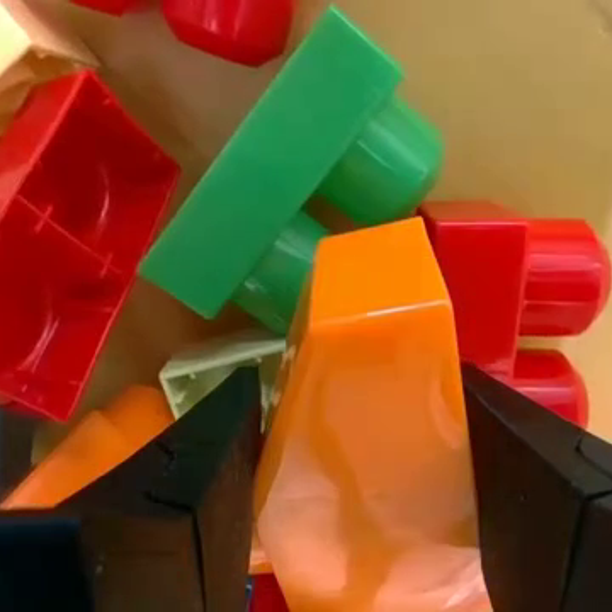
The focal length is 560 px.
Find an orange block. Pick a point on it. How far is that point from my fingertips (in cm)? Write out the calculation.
Where the fingertips would meet: pixel (364, 398), depth ≈ 10.9 cm
Orange block: pixel (368, 527), depth ≈ 9.0 cm
Forward = object depth − fingertip depth = 9.0 − 10.9 = -1.9 cm
Right of the fingertips ≈ -0.1 cm
Down from the fingertips ≈ 1.8 cm
Distance = √(forward² + right² + down²) = √((-1.9)² + (-0.1)² + 1.8²) = 2.6 cm
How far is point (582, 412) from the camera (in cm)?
12.6
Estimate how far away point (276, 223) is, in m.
0.112
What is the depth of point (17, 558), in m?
0.034
